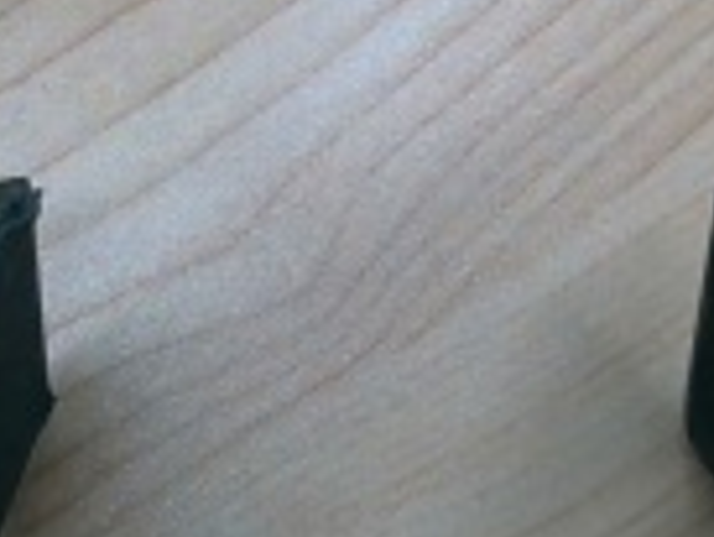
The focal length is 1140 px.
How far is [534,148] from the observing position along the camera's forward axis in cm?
12.2

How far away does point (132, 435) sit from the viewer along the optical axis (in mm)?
104

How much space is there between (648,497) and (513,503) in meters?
0.01

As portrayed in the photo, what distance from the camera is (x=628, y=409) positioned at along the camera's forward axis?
0.11 metres

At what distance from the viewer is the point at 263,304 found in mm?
111

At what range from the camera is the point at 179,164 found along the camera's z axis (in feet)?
0.39

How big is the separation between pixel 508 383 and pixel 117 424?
3.7 cm

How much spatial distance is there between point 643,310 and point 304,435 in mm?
36

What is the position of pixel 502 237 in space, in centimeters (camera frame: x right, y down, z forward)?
(1.5, -0.3, 11.7)

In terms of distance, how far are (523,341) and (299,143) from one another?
3.1 cm

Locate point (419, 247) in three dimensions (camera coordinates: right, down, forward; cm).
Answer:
(0.6, -0.2, 11.6)

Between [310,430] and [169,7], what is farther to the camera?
[169,7]

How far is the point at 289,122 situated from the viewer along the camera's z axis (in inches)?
4.79

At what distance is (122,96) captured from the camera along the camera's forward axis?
0.12 m

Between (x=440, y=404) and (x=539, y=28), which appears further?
(x=539, y=28)

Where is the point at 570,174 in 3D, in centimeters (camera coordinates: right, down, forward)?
(2.2, -1.0, 12.1)

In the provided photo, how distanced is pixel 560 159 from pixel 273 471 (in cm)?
4.6

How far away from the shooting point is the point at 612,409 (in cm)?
10.9

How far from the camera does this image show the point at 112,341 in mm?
108

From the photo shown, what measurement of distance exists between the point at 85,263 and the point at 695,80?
0.228ft

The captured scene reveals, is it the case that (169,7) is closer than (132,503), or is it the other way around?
(132,503)
